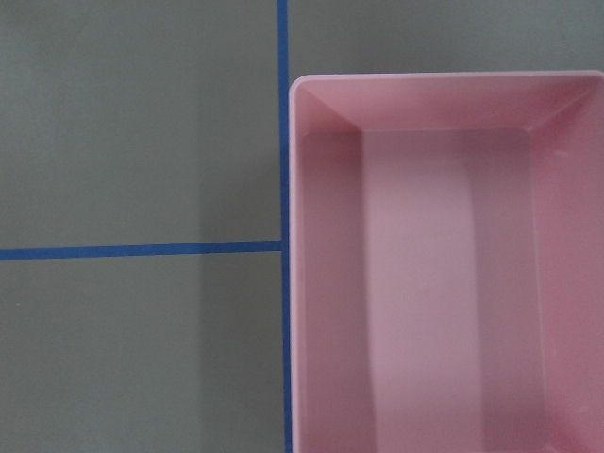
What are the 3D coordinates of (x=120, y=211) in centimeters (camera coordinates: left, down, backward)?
(17.2, -1.6, -41.5)

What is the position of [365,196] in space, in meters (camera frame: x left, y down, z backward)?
(-0.060, -0.031, -0.417)

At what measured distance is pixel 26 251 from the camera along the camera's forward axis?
41.1cm

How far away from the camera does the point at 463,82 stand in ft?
1.106

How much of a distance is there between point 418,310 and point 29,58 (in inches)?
17.60

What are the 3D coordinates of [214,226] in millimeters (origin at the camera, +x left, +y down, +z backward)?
(83, -2, -415)

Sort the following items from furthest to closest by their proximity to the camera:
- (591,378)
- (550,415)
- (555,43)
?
(555,43)
(550,415)
(591,378)

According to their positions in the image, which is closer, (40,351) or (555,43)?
(40,351)

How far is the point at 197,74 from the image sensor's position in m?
0.428

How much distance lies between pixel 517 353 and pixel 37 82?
525mm

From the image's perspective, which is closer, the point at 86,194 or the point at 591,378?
the point at 591,378

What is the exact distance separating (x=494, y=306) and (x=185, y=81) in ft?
1.194

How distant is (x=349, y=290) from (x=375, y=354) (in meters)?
0.063

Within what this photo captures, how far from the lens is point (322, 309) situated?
40.7 cm

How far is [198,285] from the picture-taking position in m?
0.410

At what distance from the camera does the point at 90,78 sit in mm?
426

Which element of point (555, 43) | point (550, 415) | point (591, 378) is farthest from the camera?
point (555, 43)

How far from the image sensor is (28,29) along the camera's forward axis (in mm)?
430

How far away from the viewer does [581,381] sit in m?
0.362

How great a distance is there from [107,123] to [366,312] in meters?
0.306

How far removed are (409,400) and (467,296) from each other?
110 millimetres

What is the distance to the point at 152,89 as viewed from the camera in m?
0.426

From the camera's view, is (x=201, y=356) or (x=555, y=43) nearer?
(x=201, y=356)
